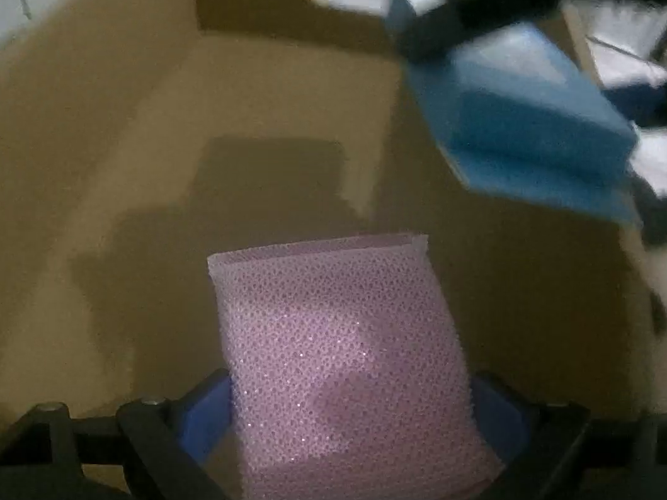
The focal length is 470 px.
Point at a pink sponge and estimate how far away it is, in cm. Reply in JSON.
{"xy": [343, 354], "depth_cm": 14.2}
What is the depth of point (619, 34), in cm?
129.5
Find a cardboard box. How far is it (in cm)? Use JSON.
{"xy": [189, 109], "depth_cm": 29.0}
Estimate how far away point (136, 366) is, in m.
0.208
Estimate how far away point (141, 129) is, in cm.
27.7
